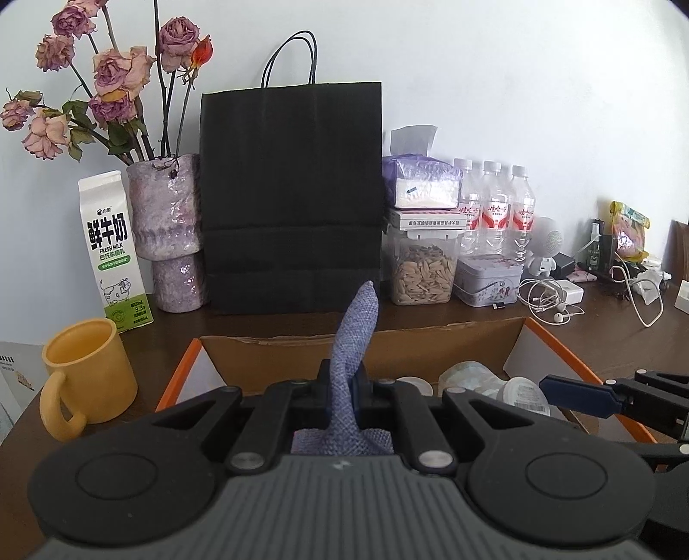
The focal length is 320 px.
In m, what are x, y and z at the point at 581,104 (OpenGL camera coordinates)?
(0.544, 0.416, -0.486)

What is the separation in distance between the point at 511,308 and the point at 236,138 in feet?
1.613

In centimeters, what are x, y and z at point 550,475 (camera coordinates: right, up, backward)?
(4.1, -3.7, -4.6)

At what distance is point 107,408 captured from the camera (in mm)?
242

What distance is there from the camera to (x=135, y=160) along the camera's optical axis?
378 mm

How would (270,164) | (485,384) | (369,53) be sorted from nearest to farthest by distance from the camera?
(485,384) → (270,164) → (369,53)

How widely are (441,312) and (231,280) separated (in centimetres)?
31.9

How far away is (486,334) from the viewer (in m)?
0.298

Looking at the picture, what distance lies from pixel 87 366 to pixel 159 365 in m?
0.125

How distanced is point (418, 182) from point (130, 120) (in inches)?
15.80

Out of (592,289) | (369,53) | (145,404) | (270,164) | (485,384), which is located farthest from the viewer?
(592,289)

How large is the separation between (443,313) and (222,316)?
334 millimetres

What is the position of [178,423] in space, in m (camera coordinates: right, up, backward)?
(-0.044, -0.037, -0.074)

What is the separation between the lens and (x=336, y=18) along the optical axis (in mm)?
408

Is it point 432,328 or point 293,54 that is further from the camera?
point 293,54

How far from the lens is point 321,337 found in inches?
11.07

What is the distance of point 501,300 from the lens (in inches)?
19.03

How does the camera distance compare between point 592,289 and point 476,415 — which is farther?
point 592,289

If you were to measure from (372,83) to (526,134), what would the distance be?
14.31 inches

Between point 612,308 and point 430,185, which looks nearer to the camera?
point 430,185

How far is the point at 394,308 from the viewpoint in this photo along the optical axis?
48.3cm

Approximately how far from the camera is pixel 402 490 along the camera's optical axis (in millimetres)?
50

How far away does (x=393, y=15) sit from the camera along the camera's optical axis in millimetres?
411
